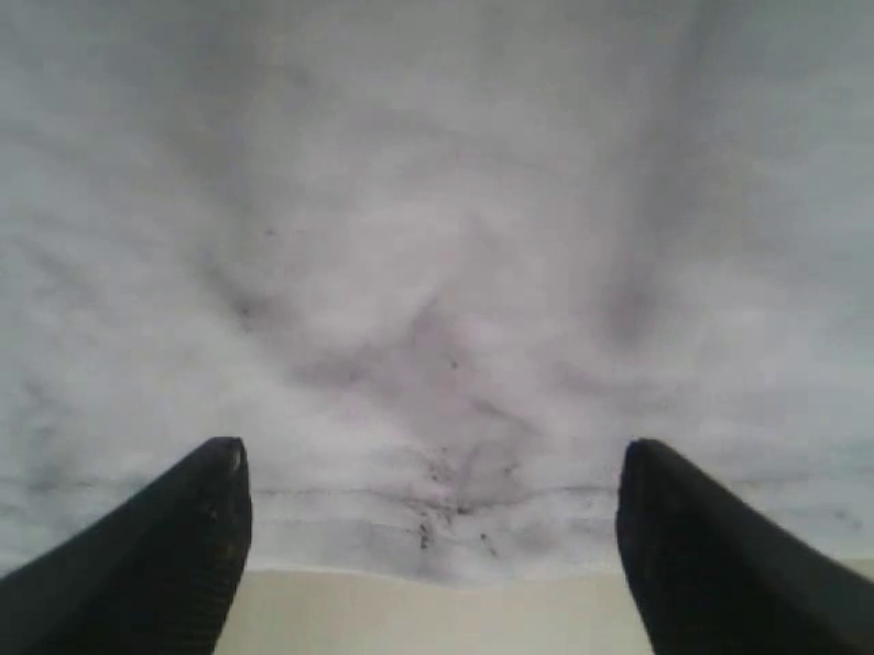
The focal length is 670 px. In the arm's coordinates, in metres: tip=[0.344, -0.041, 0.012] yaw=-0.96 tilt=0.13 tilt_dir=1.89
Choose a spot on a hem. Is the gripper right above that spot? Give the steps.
Hem: pixel (437, 526)
Where the gripper would land: (448, 401)
Offset right in the image ≈ -0.002 m
Offset up in the image ≈ -0.032 m
Image right, in the arm's axes = (cos(yaw), sin(yaw)) = (cos(-0.96), sin(-0.96)) = (0.574, -0.819)
Image up, in the arm's axes = (-sin(yaw), cos(yaw)) = (0.819, 0.574)
Move = offset right × image right + offset up × image up = -0.002 × (0.574, -0.819) + (-0.032) × (0.819, 0.574) = (-0.027, -0.017) m
New position = tip + move = (0.344, -0.041) + (-0.027, -0.017) = (0.317, -0.058) m
Distance to move = √((-0.027)² + (-0.017)²) = 0.032 m
Lined up (within 0.02 m)? 0.032 ≥ 0.02, so no
